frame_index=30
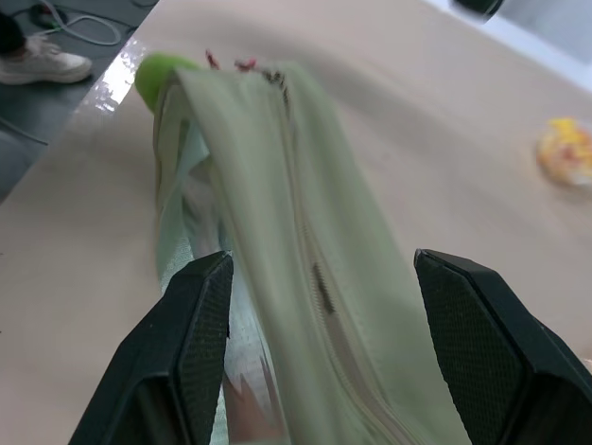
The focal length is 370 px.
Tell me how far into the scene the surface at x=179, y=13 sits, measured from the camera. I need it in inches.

It's roughly 16.0 inches from the lens.

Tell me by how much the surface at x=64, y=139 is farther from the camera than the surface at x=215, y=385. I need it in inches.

The surface at x=64, y=139 is farther by 8.2 inches.

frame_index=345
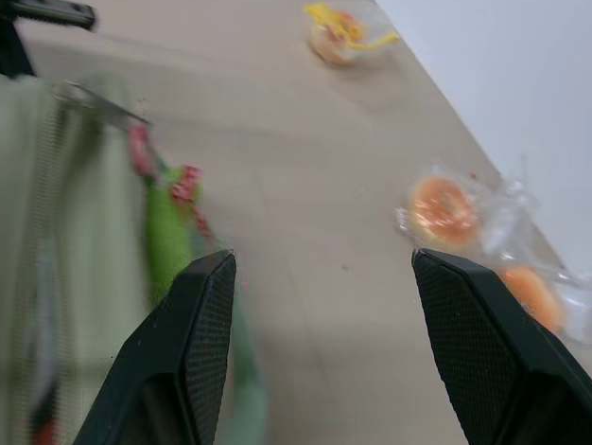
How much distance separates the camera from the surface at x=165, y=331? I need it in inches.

Roughly 2.6 inches from the viewpoint.

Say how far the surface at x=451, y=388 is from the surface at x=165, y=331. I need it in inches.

About 2.4 inches.

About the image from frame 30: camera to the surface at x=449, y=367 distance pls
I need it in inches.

It's 3.3 inches away.

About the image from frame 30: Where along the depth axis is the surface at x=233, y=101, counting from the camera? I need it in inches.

Looks like 5.5 inches.

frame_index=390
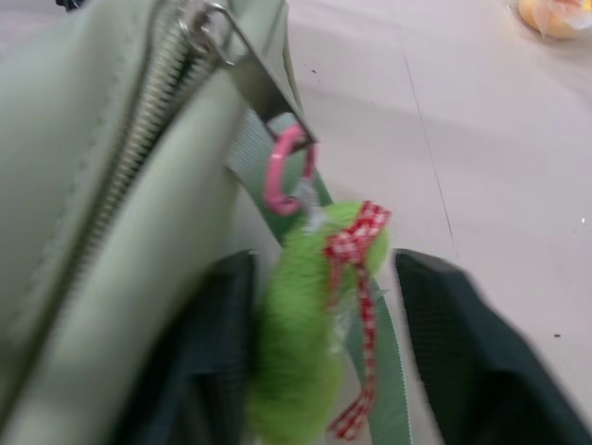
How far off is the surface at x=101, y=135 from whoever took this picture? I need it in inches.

I'd estimate 2.5 inches.

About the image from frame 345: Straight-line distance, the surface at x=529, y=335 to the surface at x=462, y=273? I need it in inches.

It comes to 0.7 inches.

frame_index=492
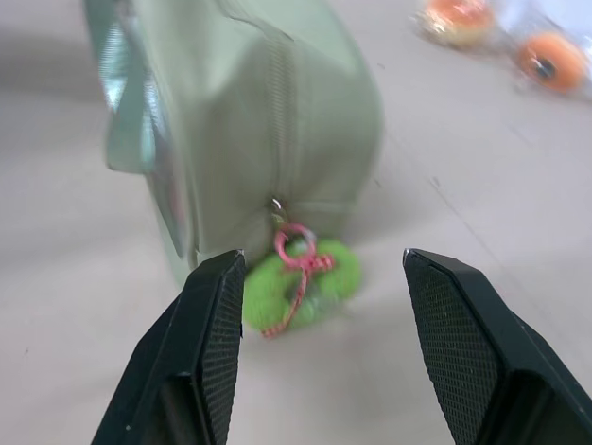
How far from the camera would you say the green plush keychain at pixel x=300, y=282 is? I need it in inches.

The depth is 7.4 inches.

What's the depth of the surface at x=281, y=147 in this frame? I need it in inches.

Approximately 5.9 inches.

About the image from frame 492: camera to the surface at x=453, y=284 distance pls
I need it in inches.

Its depth is about 3.0 inches.

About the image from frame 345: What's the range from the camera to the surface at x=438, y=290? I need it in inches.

Its depth is about 3.5 inches.

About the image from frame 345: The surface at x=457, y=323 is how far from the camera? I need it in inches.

Roughly 3.1 inches.

